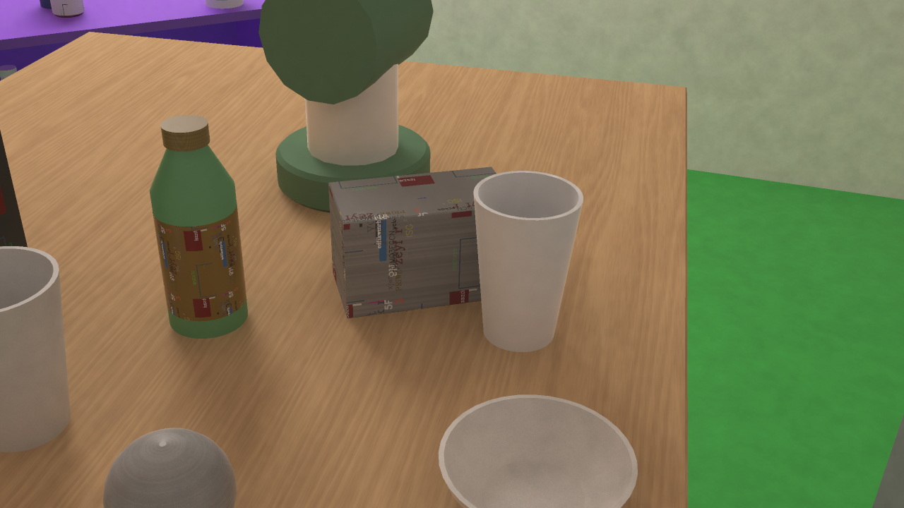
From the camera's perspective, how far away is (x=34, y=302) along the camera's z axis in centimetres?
52.4

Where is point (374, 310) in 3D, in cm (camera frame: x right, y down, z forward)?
(-5.7, 4.2, 70.1)

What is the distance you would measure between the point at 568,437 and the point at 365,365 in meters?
0.16

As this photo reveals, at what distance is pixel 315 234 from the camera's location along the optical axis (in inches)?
31.73

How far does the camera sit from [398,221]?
66.9cm

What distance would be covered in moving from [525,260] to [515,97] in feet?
1.67

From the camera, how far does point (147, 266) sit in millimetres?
756

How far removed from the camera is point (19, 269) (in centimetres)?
57.5

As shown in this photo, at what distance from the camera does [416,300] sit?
706mm

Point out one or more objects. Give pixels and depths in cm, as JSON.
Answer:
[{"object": "bottle", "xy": [198, 233], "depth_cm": 63.1}]

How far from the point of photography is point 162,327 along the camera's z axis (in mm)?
684

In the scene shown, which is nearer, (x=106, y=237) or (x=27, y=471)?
(x=27, y=471)

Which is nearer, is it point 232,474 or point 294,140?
point 232,474

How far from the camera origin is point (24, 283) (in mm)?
578

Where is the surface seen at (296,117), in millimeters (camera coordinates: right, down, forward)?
(-168, -147, 1027)

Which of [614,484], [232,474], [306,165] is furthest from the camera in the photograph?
[306,165]

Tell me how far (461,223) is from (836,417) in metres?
1.57

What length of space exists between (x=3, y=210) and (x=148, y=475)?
287 mm
